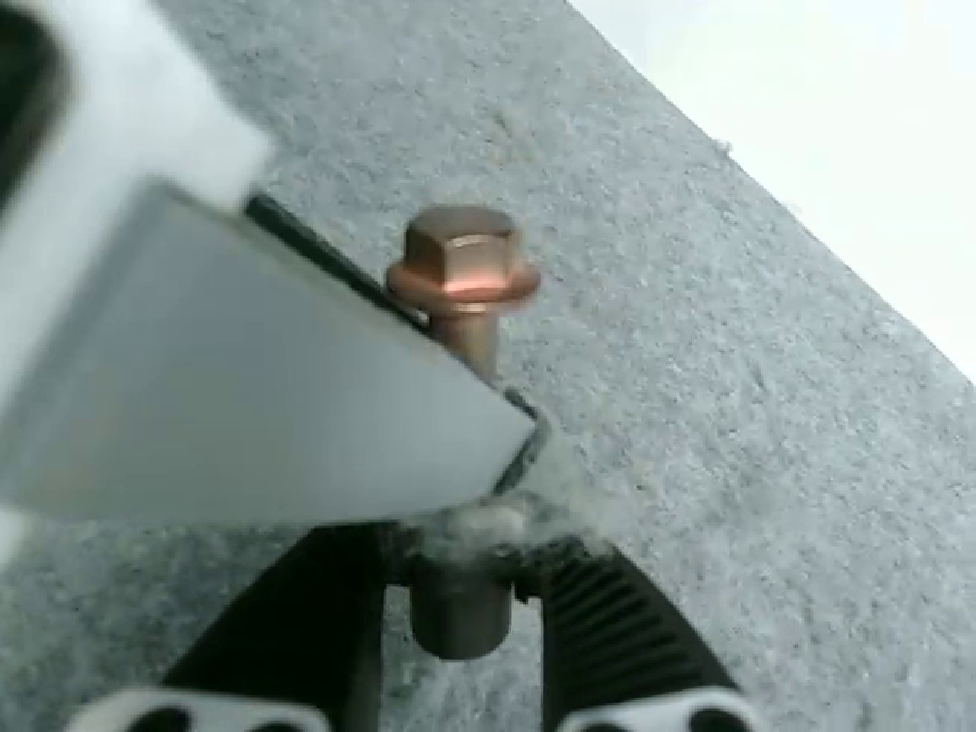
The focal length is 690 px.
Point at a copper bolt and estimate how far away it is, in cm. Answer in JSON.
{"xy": [462, 270], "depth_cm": 9.3}
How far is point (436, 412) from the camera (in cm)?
9.1
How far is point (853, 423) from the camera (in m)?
0.33
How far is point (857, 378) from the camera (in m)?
0.36
